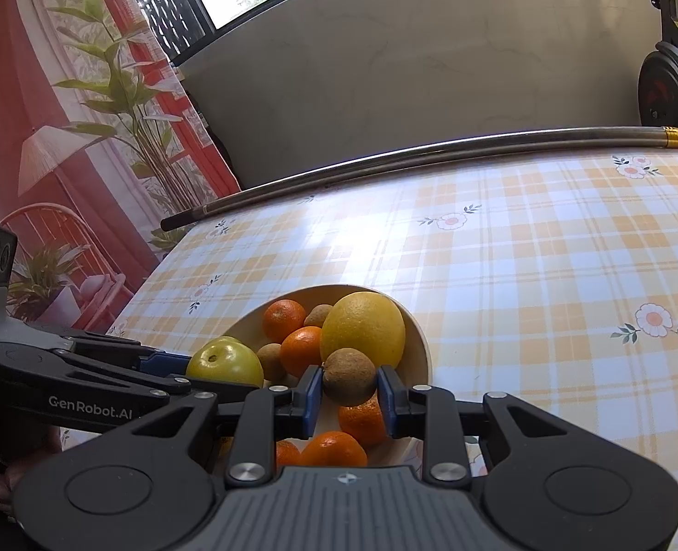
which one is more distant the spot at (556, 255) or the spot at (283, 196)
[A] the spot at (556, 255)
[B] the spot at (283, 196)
[B]
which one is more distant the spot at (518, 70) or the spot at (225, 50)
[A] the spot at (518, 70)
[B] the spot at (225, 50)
[B]
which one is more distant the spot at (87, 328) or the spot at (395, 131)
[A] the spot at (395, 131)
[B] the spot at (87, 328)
[A]
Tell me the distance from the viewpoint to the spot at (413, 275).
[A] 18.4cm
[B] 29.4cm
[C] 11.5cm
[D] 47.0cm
[B]
